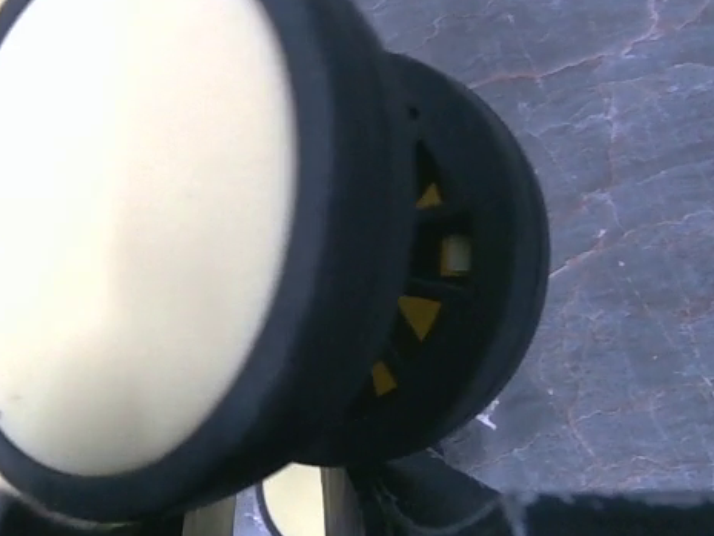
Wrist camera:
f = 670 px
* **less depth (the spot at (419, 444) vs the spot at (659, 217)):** The spot at (419, 444)
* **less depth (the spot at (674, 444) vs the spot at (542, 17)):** The spot at (674, 444)
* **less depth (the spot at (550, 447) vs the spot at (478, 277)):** The spot at (478, 277)
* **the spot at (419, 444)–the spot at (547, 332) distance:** 7.5 inches
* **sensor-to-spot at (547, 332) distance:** 10.4 inches
